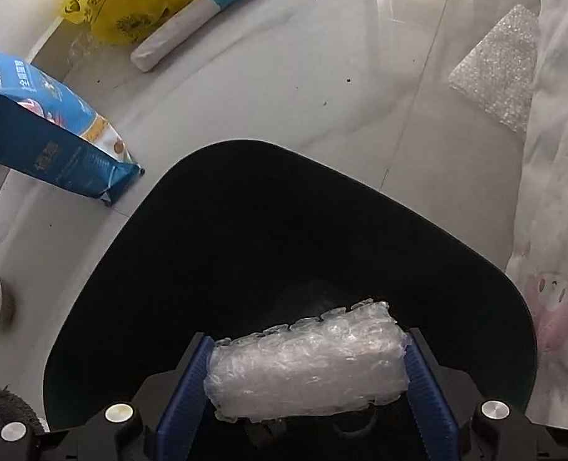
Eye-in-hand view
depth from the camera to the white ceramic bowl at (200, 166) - white ceramic bowl not visible
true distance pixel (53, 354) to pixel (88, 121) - 15 in
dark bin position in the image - (239, 215)
